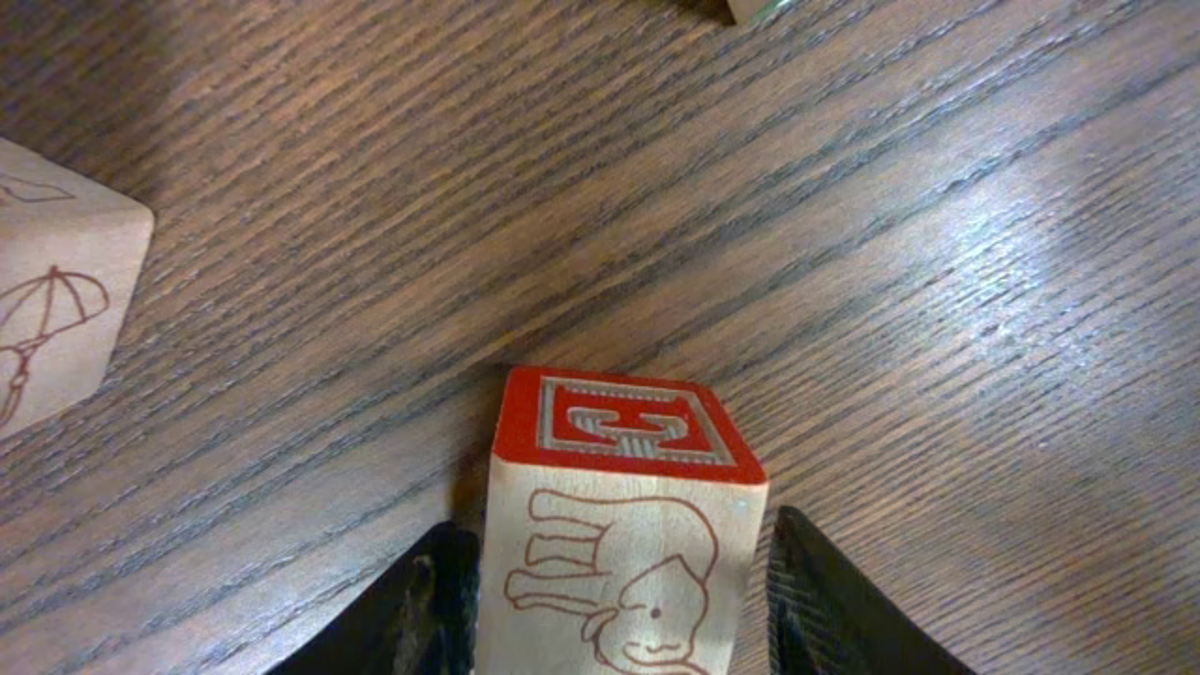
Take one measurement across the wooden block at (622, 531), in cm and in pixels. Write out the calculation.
Real size ≈ 3.1 cm
Edges: (487, 518), (754, 544)
Size in the image = √((754 − 487)² + (544 − 518)²) = 268 px
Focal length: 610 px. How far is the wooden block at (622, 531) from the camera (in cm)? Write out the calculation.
Depth = focal length × real size / size in the image = 610 × 3.1 / 268 = 7.1 cm
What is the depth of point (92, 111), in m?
0.08
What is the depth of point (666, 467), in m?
0.07
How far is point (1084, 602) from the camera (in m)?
0.11
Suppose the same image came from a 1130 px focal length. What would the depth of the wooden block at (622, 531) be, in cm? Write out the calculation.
Depth = focal length × real size / size in the image = 1130 × 3.1 / 268 = 13.1 cm
